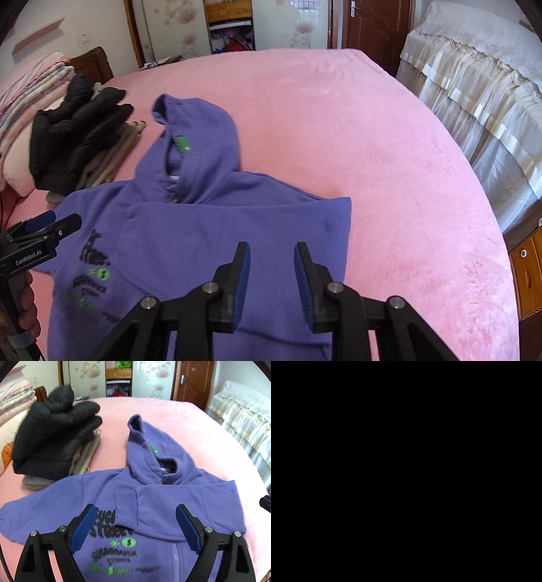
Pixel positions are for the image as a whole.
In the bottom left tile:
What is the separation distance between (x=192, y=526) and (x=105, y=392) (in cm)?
224.3

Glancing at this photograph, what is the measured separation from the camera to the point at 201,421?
718mm

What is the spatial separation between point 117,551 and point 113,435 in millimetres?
445

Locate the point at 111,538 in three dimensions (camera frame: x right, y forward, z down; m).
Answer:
(-0.051, 0.206, 0.139)

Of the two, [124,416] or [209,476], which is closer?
[209,476]

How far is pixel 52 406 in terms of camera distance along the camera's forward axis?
205 millimetres

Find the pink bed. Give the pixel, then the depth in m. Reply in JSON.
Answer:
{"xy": [181, 423], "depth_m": 0.630}

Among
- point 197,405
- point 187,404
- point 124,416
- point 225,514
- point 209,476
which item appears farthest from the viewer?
point 197,405

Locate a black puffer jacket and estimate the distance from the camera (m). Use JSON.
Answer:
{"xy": [55, 436], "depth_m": 0.230}

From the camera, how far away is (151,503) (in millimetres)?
268

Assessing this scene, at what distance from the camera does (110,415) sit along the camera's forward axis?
2.258ft

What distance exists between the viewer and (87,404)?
0.936 ft

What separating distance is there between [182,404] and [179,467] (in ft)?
3.685

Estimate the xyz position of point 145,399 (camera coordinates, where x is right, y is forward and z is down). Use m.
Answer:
(0.117, 1.097, -0.806)

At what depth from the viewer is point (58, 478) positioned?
9.84 inches

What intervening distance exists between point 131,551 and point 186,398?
10.013 ft

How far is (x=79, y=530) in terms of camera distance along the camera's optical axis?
0.068 m

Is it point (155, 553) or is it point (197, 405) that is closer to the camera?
point (155, 553)

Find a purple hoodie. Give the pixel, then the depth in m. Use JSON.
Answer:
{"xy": [153, 516], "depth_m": 0.248}

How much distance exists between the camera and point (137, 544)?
203mm
